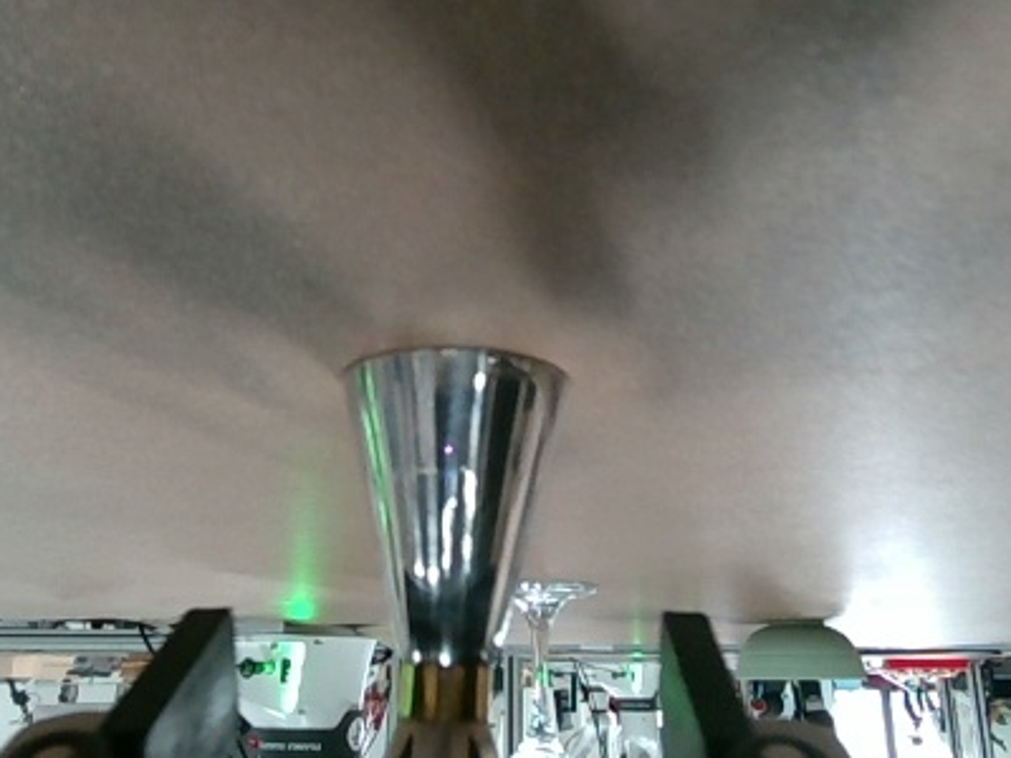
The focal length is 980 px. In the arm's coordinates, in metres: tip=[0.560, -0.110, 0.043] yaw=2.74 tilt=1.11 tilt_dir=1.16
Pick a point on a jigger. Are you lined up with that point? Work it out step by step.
Jigger: at (456, 420)
Where the gripper would land if it went straight down: (447, 397)
Offset right in the picture ≈ 0.003 m
Offset up in the picture ≈ 0.021 m, after correcting for the viewing angle (in raw pixels, the point is below the landing spot)
Picture right, in the arm's axes = (cos(yaw), sin(yaw)) = (cos(2.74), sin(2.74)) = (-0.920, 0.391)
Picture up, in the arm's axes = (-sin(yaw), cos(yaw)) = (-0.391, -0.920)
Move = offset right * picture right + offset up * picture up = 0.003 * (-0.920, 0.391) + 0.021 * (-0.391, -0.920) = (-0.011, -0.018) m
Goal = tip + move = (0.560, -0.110) + (-0.011, -0.018) = (0.549, -0.128) m
Length of the move = sqrt((-0.011)^2 + (-0.018)^2) = 0.021 m
Lined up (within 0.02 m)? 0.021 >= 0.02, so no
